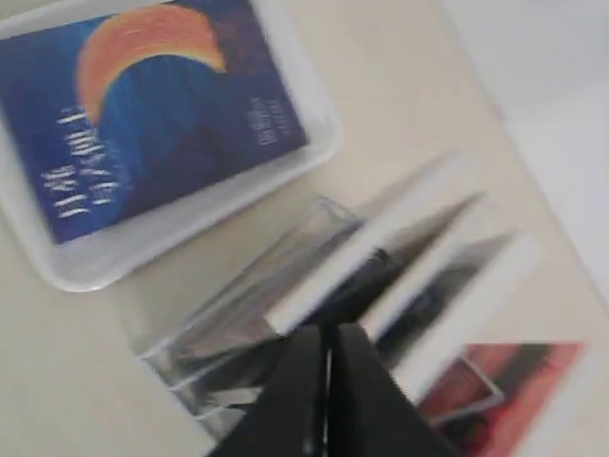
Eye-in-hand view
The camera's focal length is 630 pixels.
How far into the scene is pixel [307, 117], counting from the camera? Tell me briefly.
Looks like 0.540 meters.
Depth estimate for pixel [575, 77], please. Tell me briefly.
Pixel [575, 77] sits about 0.549 meters away.
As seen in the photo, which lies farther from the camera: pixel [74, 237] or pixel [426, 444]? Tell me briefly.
Pixel [74, 237], it's more distant.
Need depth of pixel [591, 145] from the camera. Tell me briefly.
Approximately 0.572 meters.
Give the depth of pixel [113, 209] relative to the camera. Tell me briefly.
About 0.448 meters from the camera.
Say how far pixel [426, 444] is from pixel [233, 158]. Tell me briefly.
Close to 0.422 meters.
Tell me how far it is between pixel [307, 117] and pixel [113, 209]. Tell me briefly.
It comes to 0.184 meters.
